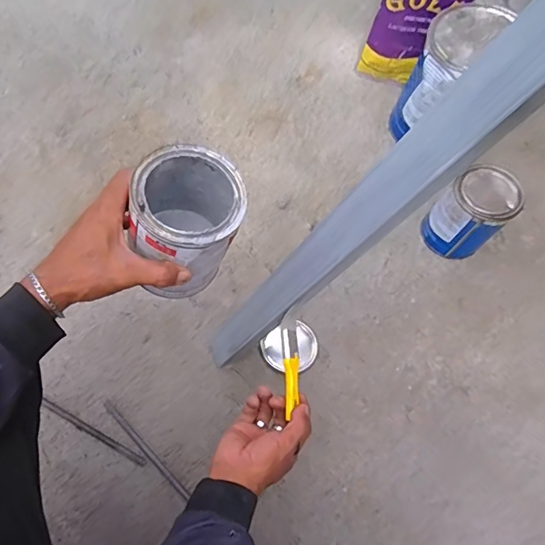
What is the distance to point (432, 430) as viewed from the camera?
768mm

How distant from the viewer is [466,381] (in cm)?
80.3

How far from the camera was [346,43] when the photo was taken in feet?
3.513

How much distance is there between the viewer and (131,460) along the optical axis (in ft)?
2.271

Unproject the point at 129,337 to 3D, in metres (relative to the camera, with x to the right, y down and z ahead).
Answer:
(-0.240, 0.110, 0.768)

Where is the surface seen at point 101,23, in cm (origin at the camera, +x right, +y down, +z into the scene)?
(-37.8, -54.4, 101.4)

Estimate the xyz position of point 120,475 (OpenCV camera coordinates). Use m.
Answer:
(-0.230, 0.305, 0.683)

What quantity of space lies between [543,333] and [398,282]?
0.235m

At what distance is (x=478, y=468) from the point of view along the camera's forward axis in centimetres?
74.7

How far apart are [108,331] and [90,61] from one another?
1.956ft

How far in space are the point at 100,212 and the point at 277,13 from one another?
2.847 ft

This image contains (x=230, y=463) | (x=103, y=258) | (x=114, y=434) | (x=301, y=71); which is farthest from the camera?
(x=301, y=71)

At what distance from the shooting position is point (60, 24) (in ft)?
3.295

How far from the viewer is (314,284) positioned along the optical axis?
0.540 metres

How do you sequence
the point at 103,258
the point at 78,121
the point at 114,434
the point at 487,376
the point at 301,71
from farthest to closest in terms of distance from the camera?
1. the point at 301,71
2. the point at 78,121
3. the point at 487,376
4. the point at 114,434
5. the point at 103,258

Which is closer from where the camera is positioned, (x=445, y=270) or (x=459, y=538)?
(x=459, y=538)

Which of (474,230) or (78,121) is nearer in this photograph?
(474,230)

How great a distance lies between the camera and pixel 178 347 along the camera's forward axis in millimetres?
772

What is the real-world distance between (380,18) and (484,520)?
832 millimetres

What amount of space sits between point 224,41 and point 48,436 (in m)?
0.864

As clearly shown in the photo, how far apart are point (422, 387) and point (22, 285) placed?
2.063ft

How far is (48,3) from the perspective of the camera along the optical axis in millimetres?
1026

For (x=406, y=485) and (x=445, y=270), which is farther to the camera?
(x=445, y=270)
